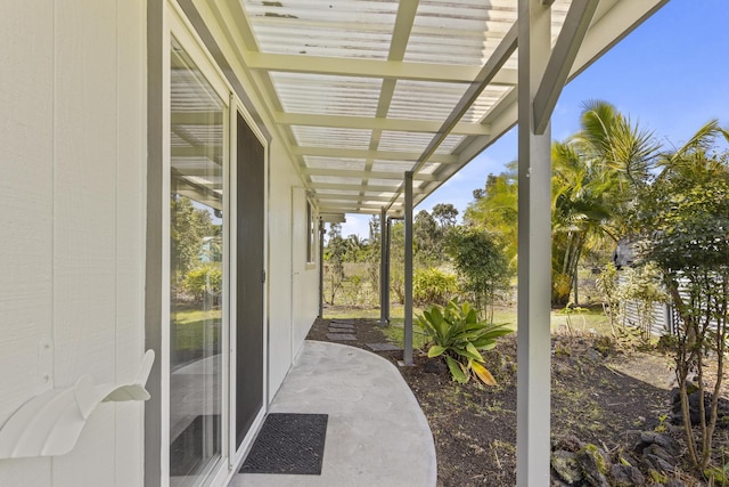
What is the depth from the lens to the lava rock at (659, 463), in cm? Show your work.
Opposite edges: (640, 458), (674, 468)
Real size across the line of sight ≈ 24.0 cm
Size in the image = √((674 - 640)² + (468 - 458)²) = 35 px
Focal length ≈ 350 px
Distance = focal length × real size / size in the image = 350 × 24.0 / 35 = 240.0 cm
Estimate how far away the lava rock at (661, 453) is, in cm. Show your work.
Opposite edges: (644, 448), (676, 463)
Real size across the line of sight ≈ 25.0 cm
Size in the image = √((676 - 644)² + (463 - 448)²) = 35 px
Distance = focal length × real size / size in the image = 350 × 25.0 / 35 = 250.0 cm
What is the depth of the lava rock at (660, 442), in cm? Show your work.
Opposite edges: (638, 437), (680, 449)
Real size across the line of sight ≈ 32.7 cm
Size in the image = √((680 - 638)² + (449 - 437)²) = 44 px
Distance = focal length × real size / size in the image = 350 × 32.7 / 44 = 260.1 cm
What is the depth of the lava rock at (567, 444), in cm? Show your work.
Opposite edges: (553, 440), (584, 446)
Real size across the line of sight ≈ 22.1 cm
Size in the image = √((584 - 553)² + (446 - 440)²) = 32 px
Distance = focal length × real size / size in the image = 350 × 22.1 / 32 = 241.7 cm
